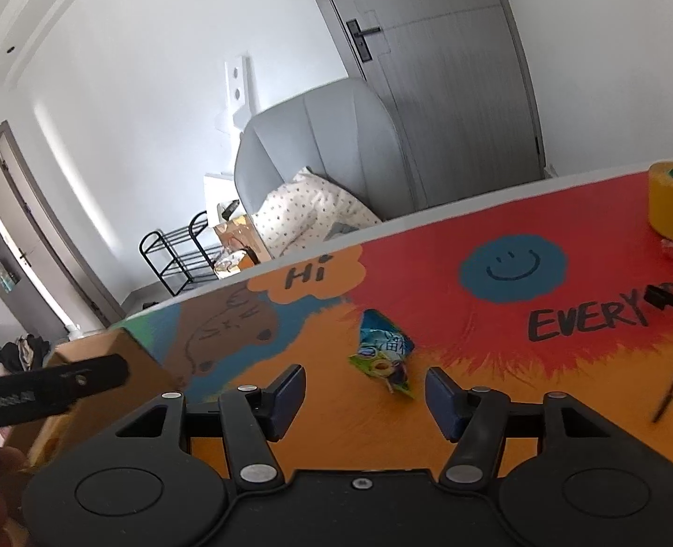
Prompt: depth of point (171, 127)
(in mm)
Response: Around 1797 mm.

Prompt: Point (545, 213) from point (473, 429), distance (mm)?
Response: 309 mm or so.

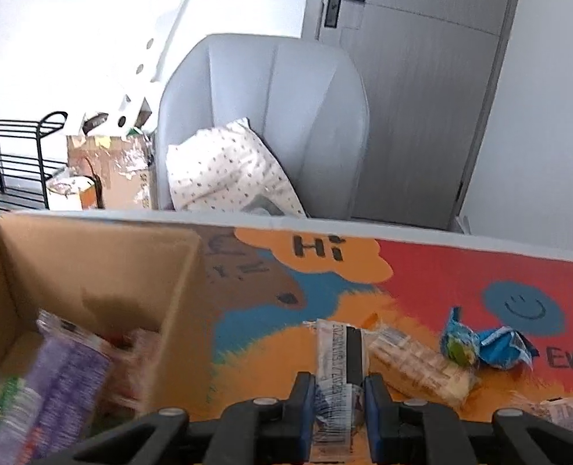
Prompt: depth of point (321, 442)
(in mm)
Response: Around 127 mm.

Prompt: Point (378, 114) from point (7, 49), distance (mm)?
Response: 1872 mm or so.

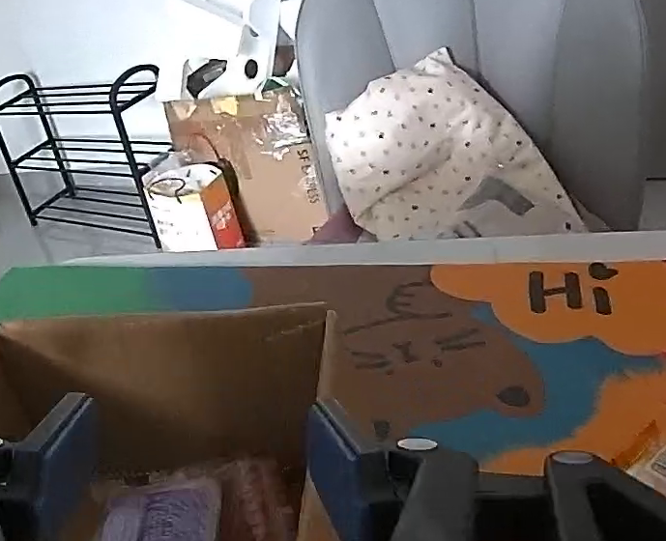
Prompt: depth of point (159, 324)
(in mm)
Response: Around 278 mm.

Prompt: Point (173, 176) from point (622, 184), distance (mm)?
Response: 1245 mm or so.

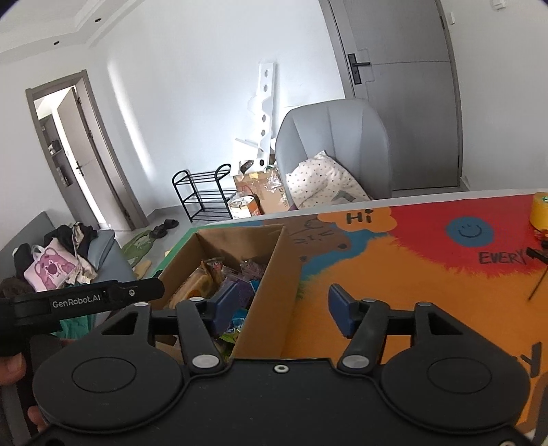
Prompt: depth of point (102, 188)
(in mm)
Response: Around 2574 mm.

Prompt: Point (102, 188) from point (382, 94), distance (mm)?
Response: 3143 mm or so.

